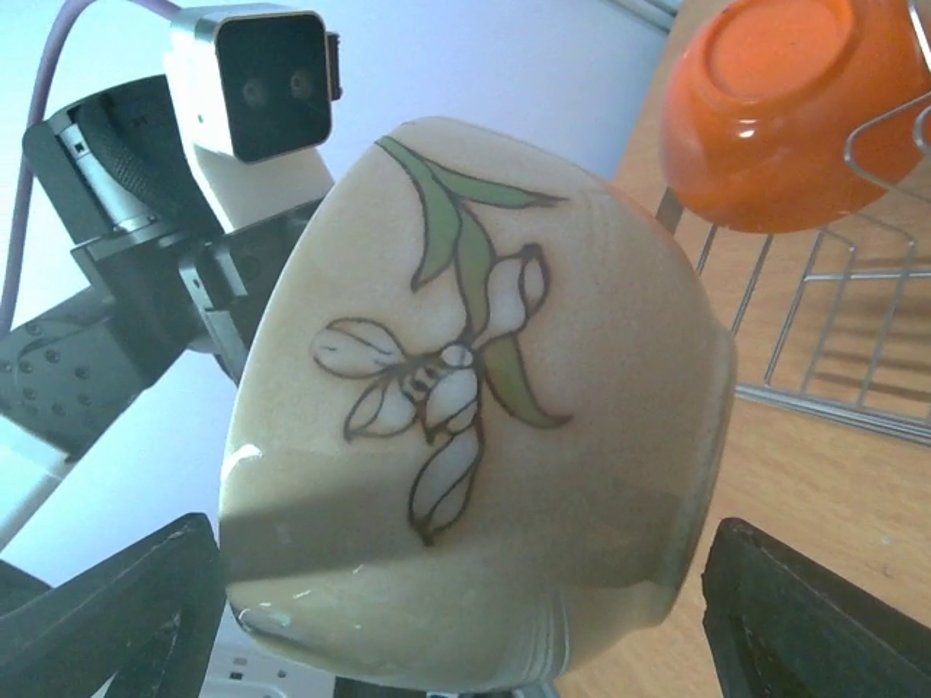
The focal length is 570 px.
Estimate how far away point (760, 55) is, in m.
0.22
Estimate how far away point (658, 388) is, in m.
0.08
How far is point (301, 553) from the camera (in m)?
0.08
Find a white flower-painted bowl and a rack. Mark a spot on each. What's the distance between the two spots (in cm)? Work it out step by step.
White flower-painted bowl: at (480, 420), depth ≈ 7.6 cm
Rack: at (835, 297), depth ≈ 30.3 cm
Gap in the image plane ≈ 20.1 cm
Depth gap = 30.3 - 7.6 = 22.7 cm
Distance = √(gap in the image plane² + depth gap²) = √(20.1² + 22.7²) = 30.3 cm
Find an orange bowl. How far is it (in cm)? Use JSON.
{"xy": [777, 80], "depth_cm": 21.7}
